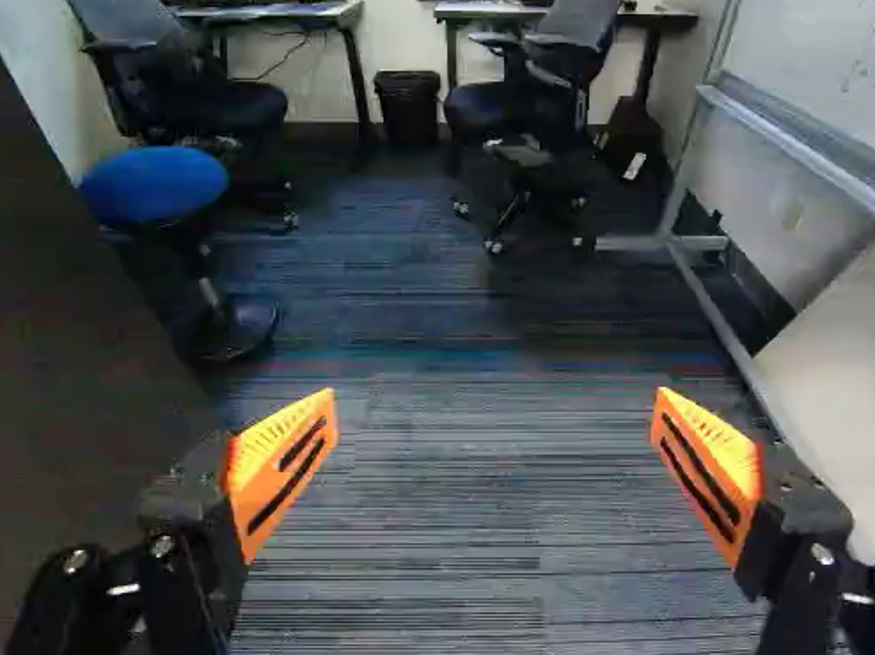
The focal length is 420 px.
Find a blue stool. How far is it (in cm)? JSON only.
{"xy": [158, 190], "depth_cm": 97.2}
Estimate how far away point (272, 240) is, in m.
1.849
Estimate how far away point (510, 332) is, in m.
1.432
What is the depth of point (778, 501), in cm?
11.6
